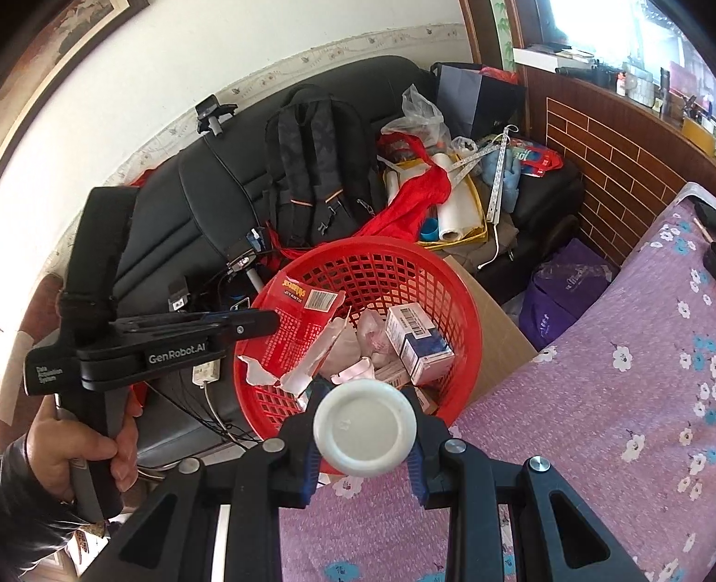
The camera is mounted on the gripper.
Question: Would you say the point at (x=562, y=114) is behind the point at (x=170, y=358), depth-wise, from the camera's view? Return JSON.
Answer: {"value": true}

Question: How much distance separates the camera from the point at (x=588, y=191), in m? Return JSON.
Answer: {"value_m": 0.677}

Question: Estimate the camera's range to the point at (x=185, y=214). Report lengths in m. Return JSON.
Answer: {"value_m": 0.856}

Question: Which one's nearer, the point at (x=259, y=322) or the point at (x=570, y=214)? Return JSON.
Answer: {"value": "point at (x=259, y=322)"}

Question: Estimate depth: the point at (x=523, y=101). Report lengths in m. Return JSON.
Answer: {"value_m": 0.753}

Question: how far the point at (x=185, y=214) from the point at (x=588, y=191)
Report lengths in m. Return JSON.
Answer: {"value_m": 1.381}

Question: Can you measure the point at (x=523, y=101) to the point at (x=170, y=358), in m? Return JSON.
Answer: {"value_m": 1.209}

